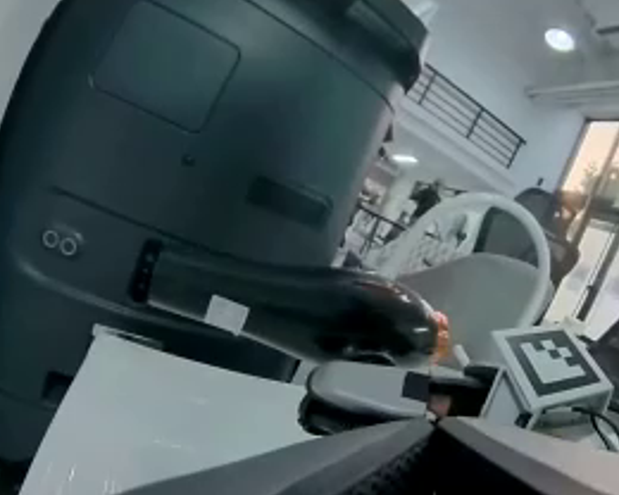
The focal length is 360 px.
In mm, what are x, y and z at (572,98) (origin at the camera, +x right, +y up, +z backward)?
(4632, 2824, -5046)

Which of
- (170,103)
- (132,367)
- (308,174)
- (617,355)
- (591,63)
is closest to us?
(132,367)

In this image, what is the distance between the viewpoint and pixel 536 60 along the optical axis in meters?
5.385

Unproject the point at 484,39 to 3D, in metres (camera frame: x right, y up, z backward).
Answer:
(2.969, 3.914, -5.453)

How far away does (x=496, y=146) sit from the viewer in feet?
20.202

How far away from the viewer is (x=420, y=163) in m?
6.027

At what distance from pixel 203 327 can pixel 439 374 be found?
1.441 feet

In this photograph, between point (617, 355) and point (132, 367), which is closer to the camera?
point (132, 367)

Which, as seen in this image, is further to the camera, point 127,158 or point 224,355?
point 224,355

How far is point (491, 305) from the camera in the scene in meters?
0.655

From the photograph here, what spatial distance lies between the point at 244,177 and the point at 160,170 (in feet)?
0.364

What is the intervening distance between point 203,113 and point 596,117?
7.409m

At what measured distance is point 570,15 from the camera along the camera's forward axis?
409.0 centimetres

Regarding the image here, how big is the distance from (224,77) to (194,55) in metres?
0.049

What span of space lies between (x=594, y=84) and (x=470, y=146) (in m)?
2.545

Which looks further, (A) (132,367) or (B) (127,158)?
(B) (127,158)

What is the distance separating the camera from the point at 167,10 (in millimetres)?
433

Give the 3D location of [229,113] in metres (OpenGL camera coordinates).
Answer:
(-0.113, 0.178, -0.489)

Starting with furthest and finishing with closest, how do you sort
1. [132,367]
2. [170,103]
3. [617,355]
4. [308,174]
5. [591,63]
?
[591,63], [617,355], [308,174], [170,103], [132,367]

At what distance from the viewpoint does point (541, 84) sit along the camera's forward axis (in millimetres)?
5516

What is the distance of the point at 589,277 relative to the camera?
14.902 feet

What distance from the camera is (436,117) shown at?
5830 millimetres

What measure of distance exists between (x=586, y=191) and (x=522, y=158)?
5.012 feet
